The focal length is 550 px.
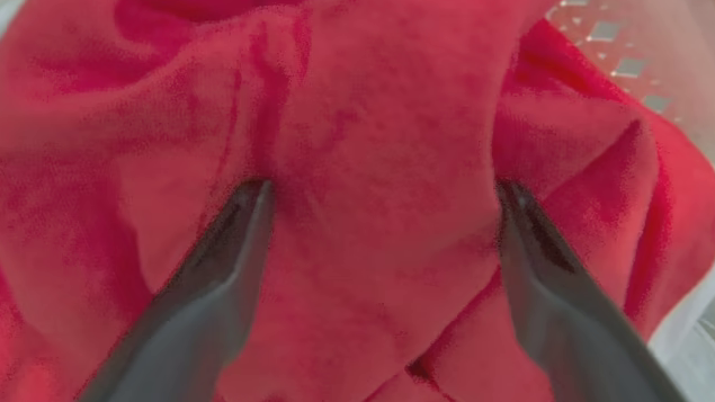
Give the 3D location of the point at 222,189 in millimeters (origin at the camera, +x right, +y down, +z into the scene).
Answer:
(-25, -2, 103)

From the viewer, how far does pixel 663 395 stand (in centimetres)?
6.6

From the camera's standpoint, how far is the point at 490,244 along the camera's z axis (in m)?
0.105

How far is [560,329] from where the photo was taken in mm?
79

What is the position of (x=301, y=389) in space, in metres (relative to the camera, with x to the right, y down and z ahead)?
(-0.012, 0.040, 0.119)

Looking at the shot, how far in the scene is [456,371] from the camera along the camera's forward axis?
0.122 metres

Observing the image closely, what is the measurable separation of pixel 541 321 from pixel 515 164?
0.036 metres

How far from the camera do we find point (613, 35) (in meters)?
0.146

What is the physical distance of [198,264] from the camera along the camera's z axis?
0.283 feet

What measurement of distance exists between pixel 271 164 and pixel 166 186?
20 millimetres

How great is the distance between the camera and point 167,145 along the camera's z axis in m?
0.100

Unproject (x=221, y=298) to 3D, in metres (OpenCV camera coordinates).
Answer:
(-0.020, 0.014, 0.082)

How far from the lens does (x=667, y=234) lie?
12.5cm

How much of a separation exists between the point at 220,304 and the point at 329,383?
4.6 centimetres

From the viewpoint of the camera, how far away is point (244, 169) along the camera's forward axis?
10.5 cm

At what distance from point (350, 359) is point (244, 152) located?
4.8cm
